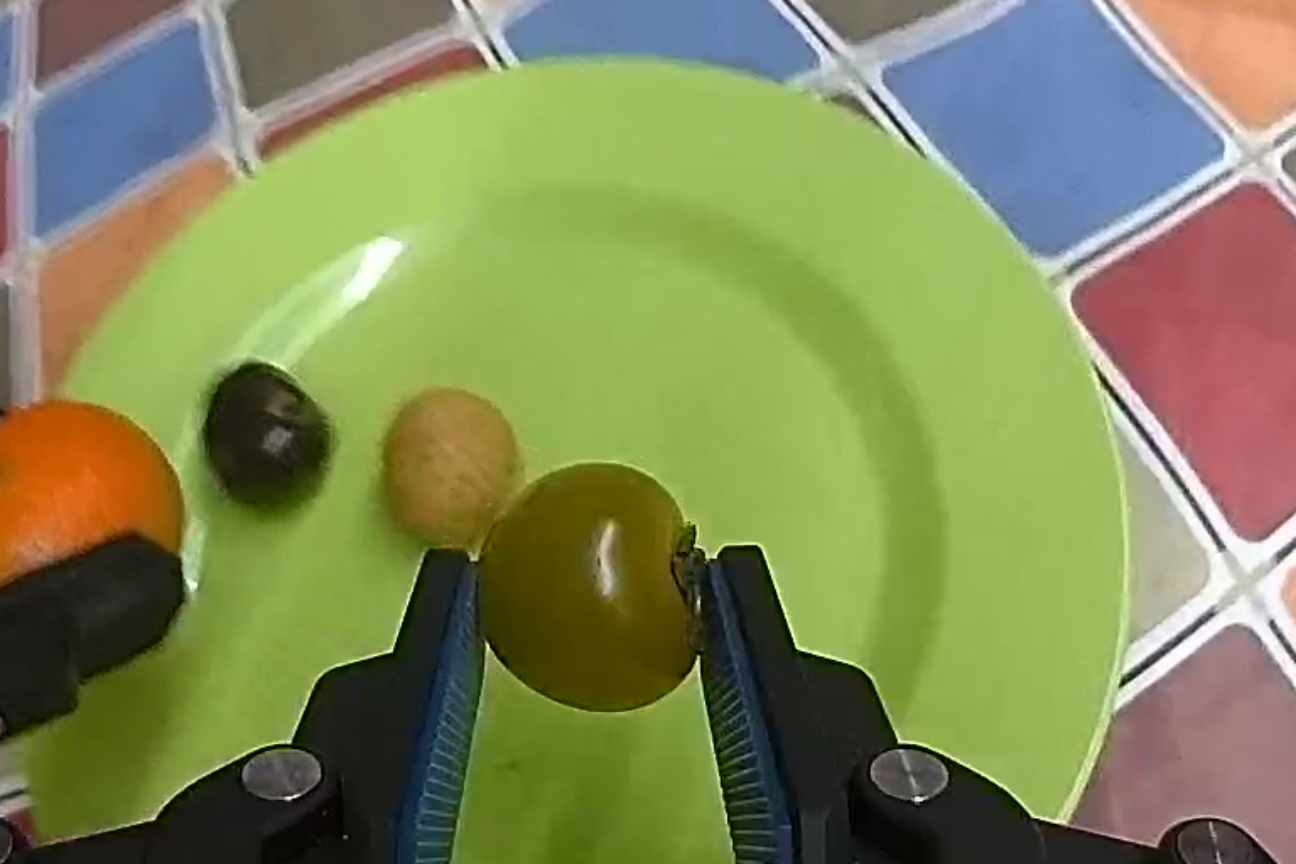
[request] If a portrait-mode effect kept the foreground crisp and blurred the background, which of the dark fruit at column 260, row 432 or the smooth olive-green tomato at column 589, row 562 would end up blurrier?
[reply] The dark fruit
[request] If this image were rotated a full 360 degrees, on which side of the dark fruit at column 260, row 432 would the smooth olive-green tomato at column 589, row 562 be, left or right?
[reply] Right
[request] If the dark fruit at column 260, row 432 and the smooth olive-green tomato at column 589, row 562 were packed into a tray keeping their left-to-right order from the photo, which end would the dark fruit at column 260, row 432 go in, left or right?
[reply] Left
